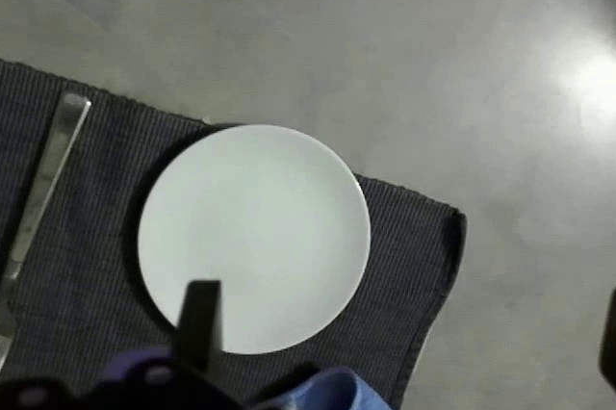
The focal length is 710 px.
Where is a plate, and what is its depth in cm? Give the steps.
Position in the image: (256, 217)
Edges: (155, 184), (355, 289)
Size in the image = sqrt((355 - 155)**2 + (289 - 184)**2) = 226 px
Physical size ~ 13.9 cm
Distance from the camera = focal length * physical size / size in the image = 710 * 13.9 / 226 = 43.7 cm
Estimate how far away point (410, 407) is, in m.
0.483
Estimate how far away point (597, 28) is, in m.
0.454
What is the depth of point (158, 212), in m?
0.410
